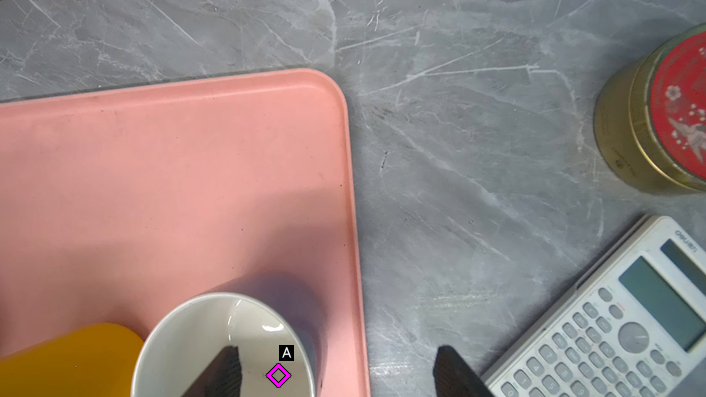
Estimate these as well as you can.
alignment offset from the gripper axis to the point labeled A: 4.3 cm left; 11.2 cm down
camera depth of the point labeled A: 20.6 cm
